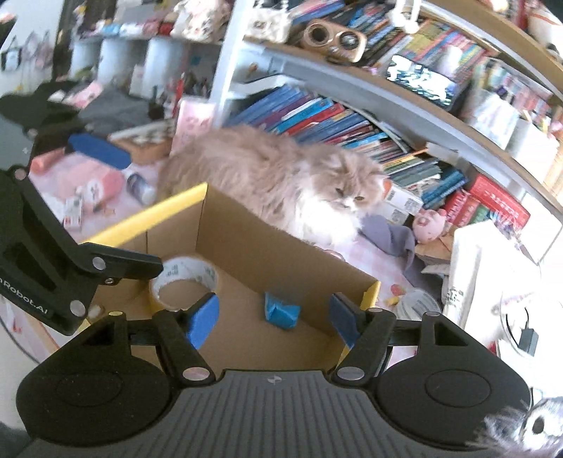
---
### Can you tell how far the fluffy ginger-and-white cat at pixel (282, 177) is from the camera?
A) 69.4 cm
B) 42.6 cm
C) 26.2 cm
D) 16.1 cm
B

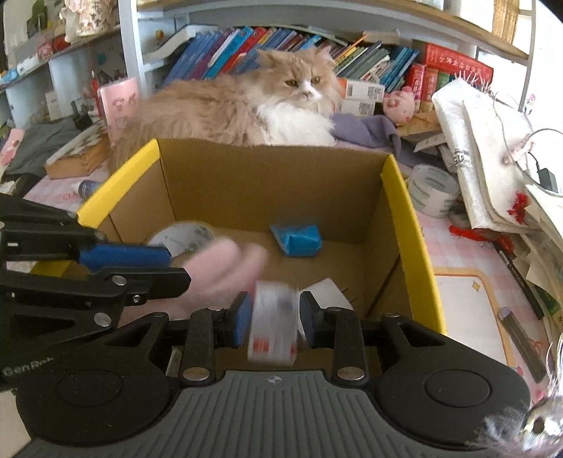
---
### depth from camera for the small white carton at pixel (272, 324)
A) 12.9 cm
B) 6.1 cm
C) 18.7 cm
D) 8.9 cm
A

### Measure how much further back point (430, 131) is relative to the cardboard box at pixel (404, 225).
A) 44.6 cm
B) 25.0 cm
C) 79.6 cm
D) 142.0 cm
B

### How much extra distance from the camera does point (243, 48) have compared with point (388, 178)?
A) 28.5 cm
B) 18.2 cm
A

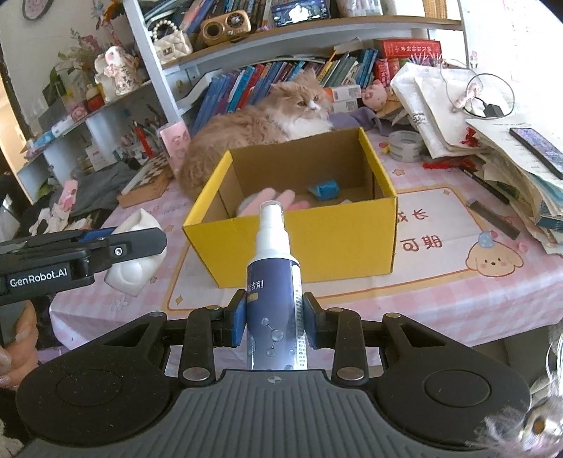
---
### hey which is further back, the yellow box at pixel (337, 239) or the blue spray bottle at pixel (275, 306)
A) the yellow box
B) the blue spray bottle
A

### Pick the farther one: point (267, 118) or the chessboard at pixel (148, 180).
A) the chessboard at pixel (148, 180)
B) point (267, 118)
A

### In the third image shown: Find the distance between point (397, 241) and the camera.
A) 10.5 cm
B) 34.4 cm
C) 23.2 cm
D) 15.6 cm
B

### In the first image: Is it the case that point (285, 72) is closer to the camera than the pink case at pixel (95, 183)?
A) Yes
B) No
B

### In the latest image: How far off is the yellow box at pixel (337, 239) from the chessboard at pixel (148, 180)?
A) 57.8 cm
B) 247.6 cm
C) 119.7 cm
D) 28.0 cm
A

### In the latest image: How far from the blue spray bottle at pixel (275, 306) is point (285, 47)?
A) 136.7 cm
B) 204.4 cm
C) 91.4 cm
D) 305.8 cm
C

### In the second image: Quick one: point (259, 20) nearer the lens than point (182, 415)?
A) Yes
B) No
B

